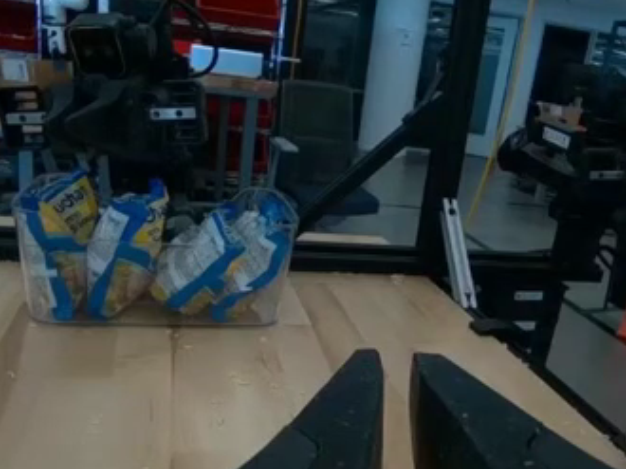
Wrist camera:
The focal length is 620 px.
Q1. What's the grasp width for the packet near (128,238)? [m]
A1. approx. 0.058 meters

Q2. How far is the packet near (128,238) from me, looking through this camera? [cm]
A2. approx. 53.4 centimeters

